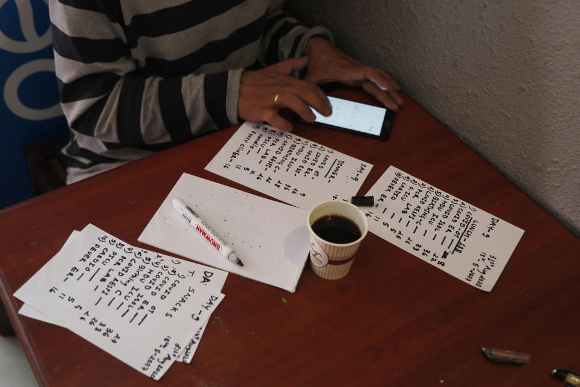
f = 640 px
The actual length of the handwritten note at 125,299 is close to 0.196 meters.
The actual length of the paper coffee cup is close to 0.089 meters.
The estimated distance from the paper coffee cup at 333,251 to the pen on table at 205,231 is 0.158 meters.
